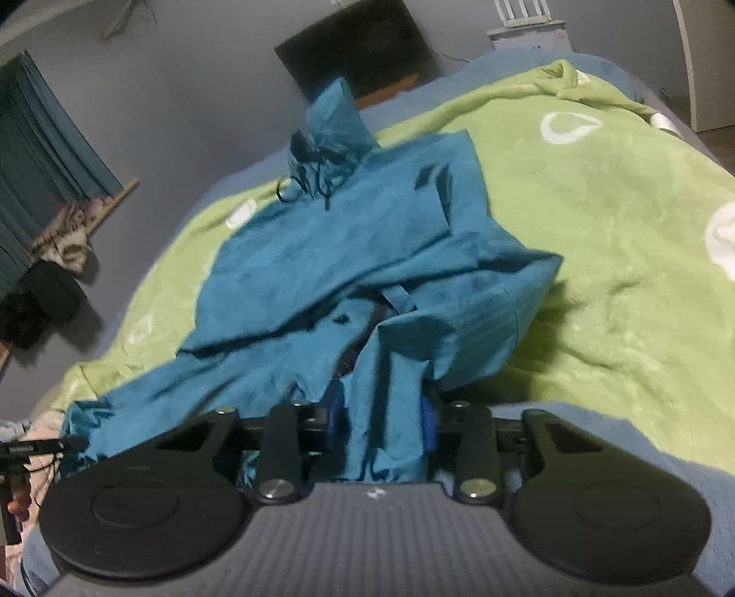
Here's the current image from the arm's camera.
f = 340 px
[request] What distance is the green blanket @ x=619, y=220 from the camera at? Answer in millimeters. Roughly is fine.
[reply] about 318 millimeters
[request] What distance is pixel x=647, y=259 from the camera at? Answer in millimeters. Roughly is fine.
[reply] about 291 millimeters
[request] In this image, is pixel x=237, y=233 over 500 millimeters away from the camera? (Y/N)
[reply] Y
